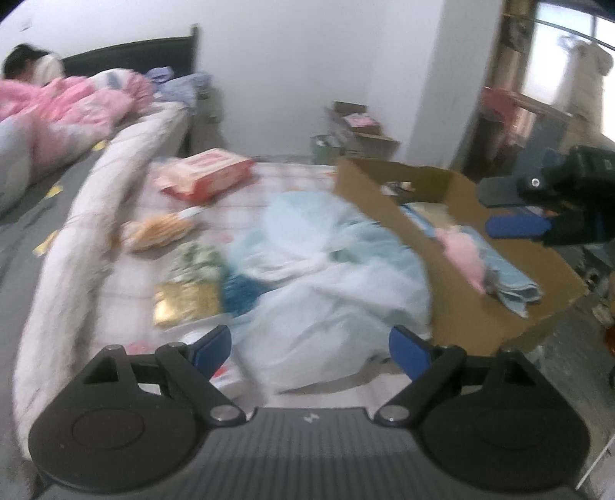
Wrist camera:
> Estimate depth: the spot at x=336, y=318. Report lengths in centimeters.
About 24.2 centimeters
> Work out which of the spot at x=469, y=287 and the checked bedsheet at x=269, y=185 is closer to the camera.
The spot at x=469, y=287
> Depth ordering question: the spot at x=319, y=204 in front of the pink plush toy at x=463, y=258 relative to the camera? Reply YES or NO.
YES
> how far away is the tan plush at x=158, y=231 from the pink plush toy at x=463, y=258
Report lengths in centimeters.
About 42.8 centimeters
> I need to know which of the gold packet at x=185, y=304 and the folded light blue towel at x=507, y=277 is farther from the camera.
The folded light blue towel
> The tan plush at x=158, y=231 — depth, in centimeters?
About 35.7 centimeters
